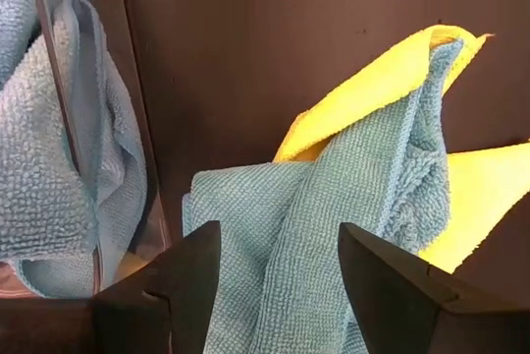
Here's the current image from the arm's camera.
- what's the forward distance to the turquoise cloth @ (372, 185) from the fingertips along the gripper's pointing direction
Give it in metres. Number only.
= 0.029
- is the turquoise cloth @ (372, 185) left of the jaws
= nope
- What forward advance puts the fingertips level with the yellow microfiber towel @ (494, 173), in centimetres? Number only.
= 5.2
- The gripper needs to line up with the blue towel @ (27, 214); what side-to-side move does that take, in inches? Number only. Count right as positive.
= -2.7
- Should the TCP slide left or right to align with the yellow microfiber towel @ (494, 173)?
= right
